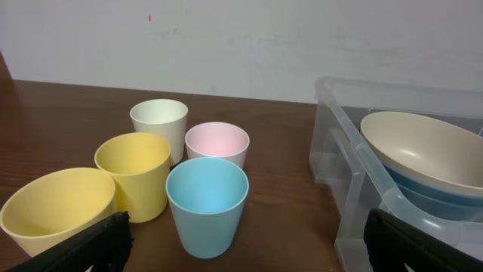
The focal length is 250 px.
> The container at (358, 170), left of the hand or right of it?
right
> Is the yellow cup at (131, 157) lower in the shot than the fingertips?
no
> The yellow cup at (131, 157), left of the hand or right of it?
left
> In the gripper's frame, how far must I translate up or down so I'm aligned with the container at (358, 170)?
down 55 mm
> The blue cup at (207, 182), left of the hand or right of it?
left
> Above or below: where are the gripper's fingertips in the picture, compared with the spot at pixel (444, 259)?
above
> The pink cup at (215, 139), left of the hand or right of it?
left
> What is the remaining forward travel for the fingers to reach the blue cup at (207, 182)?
152 mm
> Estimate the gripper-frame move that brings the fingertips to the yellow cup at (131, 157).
left 135 mm / down 81 mm / forward 184 mm
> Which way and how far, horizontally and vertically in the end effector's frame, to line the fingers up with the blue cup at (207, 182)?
left 40 mm / down 93 mm
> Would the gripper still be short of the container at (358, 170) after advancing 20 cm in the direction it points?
no
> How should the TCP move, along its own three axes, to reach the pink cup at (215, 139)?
left 38 mm / down 78 mm / forward 228 mm
